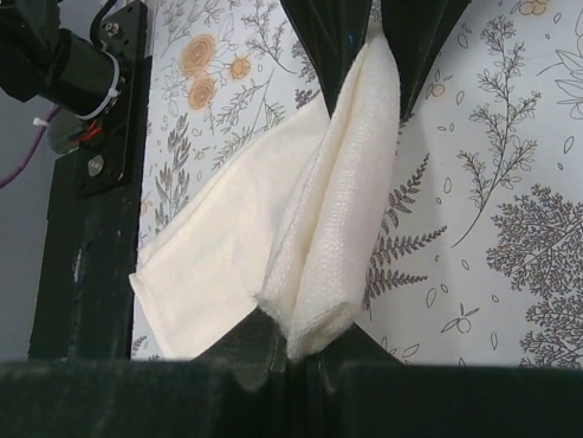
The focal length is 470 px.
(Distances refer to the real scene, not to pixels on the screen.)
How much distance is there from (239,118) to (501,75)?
0.591 ft

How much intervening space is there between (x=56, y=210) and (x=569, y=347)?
42.7 centimetres

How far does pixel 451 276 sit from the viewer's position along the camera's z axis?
23.0 cm

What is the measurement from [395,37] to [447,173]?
0.079 metres

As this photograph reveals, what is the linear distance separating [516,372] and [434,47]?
228 mm

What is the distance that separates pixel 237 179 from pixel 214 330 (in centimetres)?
10.2

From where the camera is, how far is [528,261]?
0.213 meters

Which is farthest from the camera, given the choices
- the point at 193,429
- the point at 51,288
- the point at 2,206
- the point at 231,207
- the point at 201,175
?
the point at 2,206

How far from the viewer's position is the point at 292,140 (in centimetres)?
30.5

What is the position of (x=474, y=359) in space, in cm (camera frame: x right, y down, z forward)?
(8.6, 6.5, 21.3)

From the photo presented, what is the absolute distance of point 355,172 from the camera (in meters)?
0.128

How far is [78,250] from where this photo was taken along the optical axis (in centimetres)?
40.5

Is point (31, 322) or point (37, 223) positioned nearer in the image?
point (31, 322)

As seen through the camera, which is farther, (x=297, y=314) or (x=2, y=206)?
(x=2, y=206)

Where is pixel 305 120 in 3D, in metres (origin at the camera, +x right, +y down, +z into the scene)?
(0.009, -0.065, 0.305)

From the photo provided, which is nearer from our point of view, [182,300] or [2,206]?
[182,300]

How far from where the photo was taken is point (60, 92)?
39.0 cm

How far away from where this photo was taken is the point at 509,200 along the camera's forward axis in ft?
0.738

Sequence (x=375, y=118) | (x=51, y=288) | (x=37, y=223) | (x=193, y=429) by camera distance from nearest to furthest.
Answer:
(x=193, y=429) → (x=375, y=118) → (x=51, y=288) → (x=37, y=223)

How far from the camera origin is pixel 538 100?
231 mm

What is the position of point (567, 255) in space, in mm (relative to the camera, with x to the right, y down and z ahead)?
(125, 16, 205)

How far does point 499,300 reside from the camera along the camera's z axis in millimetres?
215

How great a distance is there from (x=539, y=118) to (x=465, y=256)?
0.078 m
